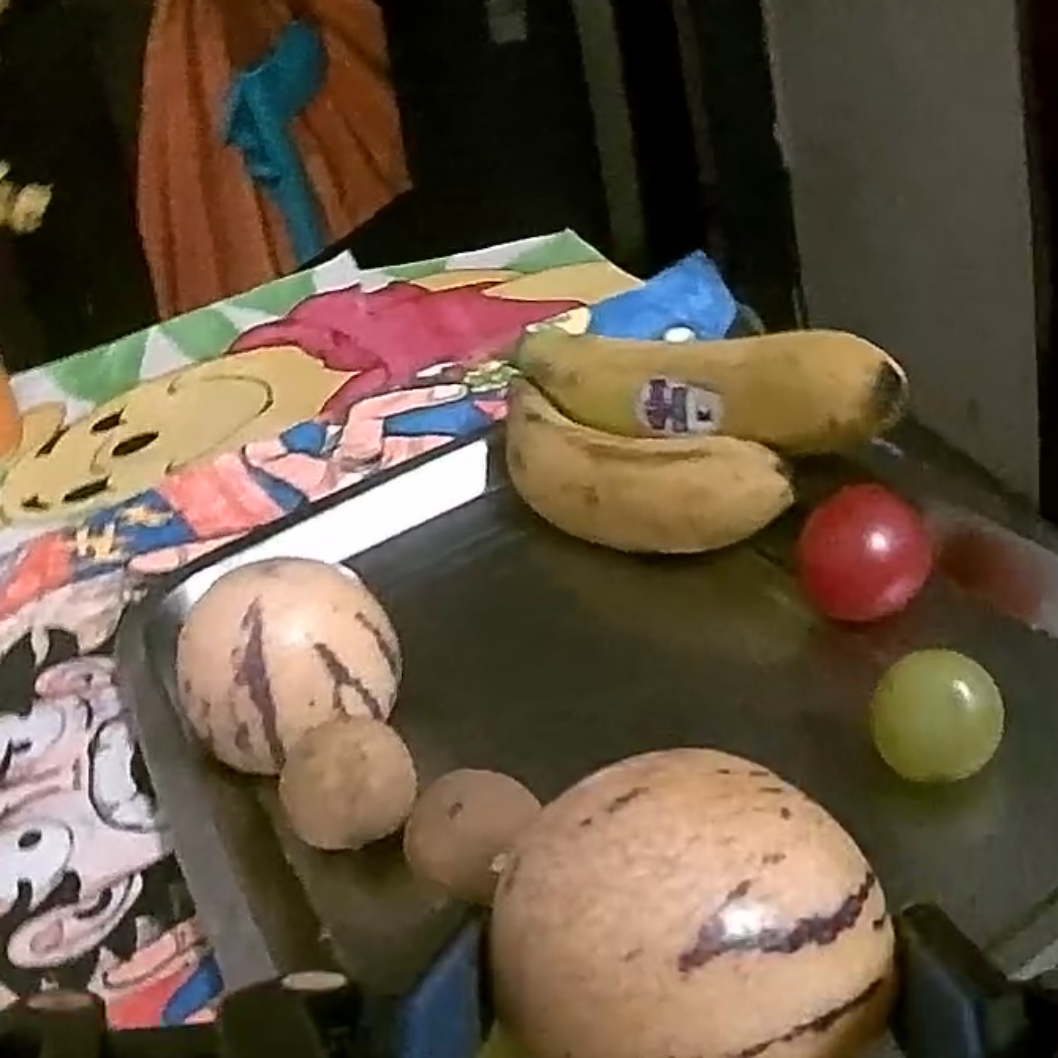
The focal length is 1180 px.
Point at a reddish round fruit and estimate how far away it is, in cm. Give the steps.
Pixel: (867, 546)
Opposite edges: (813, 604), (911, 506)
Span in pixels = √((911 − 813)² + (604 − 506)²) = 139 px
True span ≈ 3.3 cm
Distance from the camera = focal length × true span / span in pixels = 1180 × 3.3 / 139 = 28.0 cm
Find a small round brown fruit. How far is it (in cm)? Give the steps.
Pixel: (348, 775)
Opposite edges: (347, 717), (347, 850)
Span in pixels = 850 − 717 = 133 px
True span ≈ 2.8 cm
Distance from the camera = focal length × true span / span in pixels = 1180 × 2.8 / 133 = 24.8 cm
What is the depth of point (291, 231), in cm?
109.5
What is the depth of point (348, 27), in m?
1.191
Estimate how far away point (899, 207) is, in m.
1.415
